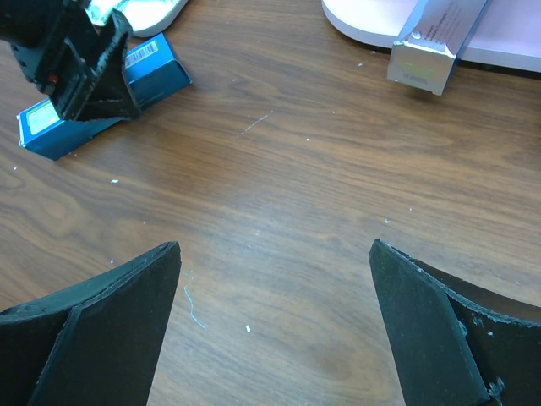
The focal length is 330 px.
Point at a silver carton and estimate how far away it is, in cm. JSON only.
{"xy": [434, 34], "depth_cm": 23.8}
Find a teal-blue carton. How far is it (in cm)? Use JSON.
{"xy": [156, 74], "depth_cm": 34.5}
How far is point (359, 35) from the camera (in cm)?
31.8
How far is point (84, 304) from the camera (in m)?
0.08
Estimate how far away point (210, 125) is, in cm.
34.7
